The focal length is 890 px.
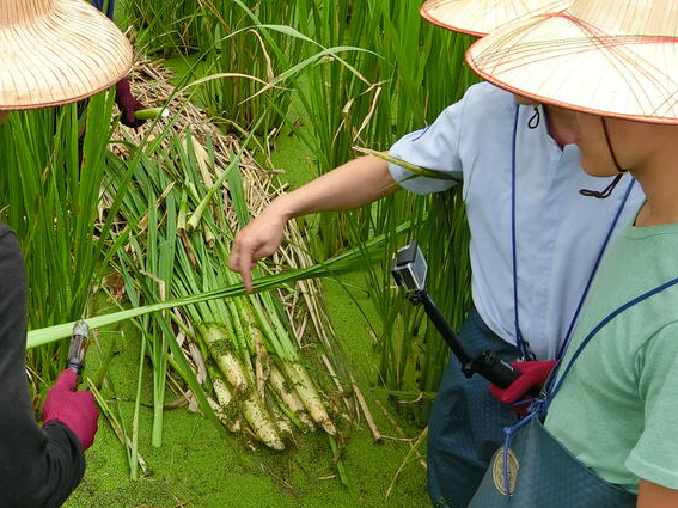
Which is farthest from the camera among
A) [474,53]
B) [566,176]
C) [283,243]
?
[283,243]

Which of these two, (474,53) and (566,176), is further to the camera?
(566,176)

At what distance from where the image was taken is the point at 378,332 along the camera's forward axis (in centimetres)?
224

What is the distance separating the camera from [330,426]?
77.0 inches

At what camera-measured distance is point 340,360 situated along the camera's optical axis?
85.3 inches

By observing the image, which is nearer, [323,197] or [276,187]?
[323,197]

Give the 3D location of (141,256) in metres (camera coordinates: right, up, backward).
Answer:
(-0.49, -0.01, -2.18)

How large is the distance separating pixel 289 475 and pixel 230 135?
1.27 metres

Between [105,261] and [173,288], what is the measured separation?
33 centimetres

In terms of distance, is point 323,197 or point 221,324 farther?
point 221,324

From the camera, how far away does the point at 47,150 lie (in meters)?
1.60

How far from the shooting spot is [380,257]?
1.86 metres

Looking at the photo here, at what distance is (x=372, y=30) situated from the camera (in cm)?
177

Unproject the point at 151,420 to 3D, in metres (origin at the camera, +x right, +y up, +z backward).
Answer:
(-0.42, -0.37, -1.96)

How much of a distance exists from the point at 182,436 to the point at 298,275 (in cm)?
49

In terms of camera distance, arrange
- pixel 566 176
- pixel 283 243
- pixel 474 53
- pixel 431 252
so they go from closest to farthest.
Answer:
1. pixel 474 53
2. pixel 566 176
3. pixel 431 252
4. pixel 283 243

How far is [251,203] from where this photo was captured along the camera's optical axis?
98.9 inches

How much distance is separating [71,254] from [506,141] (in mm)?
895

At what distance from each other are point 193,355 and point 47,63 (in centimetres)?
118

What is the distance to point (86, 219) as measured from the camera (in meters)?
1.68

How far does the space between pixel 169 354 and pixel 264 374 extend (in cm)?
23

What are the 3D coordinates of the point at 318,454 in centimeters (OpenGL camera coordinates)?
(-5, -44, -196)

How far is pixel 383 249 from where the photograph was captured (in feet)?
6.05
